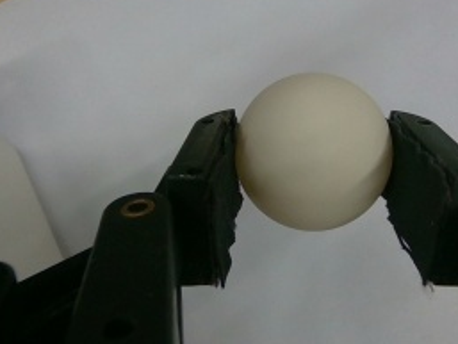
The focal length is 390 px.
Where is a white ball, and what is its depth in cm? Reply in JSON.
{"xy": [314, 139], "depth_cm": 8.9}
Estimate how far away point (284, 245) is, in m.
0.198
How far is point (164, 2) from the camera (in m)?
0.249
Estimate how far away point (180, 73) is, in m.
0.232
